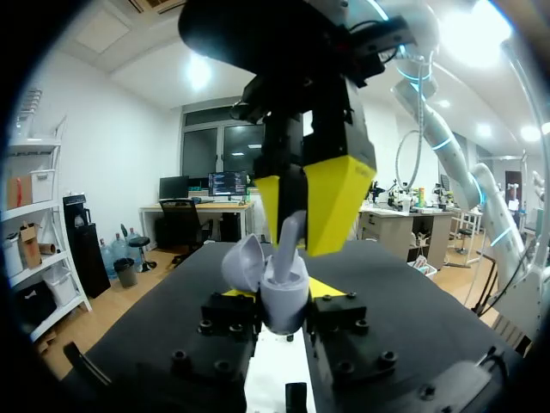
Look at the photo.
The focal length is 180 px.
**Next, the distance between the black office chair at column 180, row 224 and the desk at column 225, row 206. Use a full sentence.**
From the black office chair at column 180, row 224 to the desk at column 225, row 206 it is 0.62 metres.

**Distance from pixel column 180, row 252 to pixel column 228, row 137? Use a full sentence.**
The actual distance between pixel column 228, row 137 and pixel column 180, row 252 is close to 2.05 metres.

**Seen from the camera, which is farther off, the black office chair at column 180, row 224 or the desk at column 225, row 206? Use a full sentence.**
Measured from the camera, the farther of the black office chair at column 180, row 224 and the desk at column 225, row 206 is the desk.

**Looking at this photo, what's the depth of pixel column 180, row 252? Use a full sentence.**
The camera sees pixel column 180, row 252 at a depth of 2.36 metres.

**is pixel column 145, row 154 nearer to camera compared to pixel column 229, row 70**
No.

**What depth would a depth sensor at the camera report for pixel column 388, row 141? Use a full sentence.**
The range from the camera to pixel column 388, row 141 is 2.53 metres.

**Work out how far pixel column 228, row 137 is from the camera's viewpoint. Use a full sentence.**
From the viewpoint of this photo, pixel column 228, row 137 is 2.86 metres away.

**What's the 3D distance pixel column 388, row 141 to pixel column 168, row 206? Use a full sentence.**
The estimated distance from pixel column 168, row 206 to pixel column 388, row 141 is 3.34 metres.

